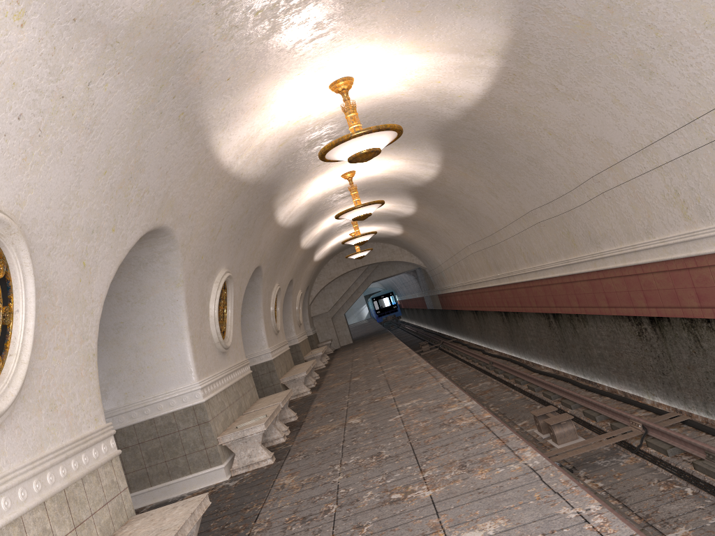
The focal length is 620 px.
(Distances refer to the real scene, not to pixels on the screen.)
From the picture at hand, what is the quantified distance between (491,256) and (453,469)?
401 inches

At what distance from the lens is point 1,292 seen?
3734mm

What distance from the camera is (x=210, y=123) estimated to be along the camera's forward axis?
5.88 m

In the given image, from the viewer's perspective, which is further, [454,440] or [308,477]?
[308,477]

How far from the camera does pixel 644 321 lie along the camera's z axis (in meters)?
8.21

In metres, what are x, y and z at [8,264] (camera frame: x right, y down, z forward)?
(-2.03, -0.02, 3.59)

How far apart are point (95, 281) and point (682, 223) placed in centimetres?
563

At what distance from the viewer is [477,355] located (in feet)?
57.8

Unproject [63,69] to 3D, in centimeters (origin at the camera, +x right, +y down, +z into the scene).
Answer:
(-168, -113, 353)

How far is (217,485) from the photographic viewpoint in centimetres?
731

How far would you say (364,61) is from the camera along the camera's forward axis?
262 inches

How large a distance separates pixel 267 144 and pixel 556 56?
3524mm

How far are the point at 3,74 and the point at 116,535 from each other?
306 centimetres

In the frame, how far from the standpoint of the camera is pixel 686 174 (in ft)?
19.5

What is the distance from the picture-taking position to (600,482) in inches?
269

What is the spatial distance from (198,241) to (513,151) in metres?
4.65

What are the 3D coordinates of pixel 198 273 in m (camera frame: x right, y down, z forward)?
(-2.02, 0.08, 7.87)

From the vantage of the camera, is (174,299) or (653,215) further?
(174,299)

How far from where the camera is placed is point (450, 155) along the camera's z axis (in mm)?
10530

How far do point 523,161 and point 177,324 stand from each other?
537cm

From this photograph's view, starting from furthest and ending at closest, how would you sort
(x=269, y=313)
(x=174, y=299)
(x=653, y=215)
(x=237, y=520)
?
1. (x=269, y=313)
2. (x=174, y=299)
3. (x=653, y=215)
4. (x=237, y=520)

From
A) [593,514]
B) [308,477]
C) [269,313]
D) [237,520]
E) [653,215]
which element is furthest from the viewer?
[269,313]

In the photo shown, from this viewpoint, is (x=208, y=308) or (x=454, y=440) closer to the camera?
(x=454, y=440)
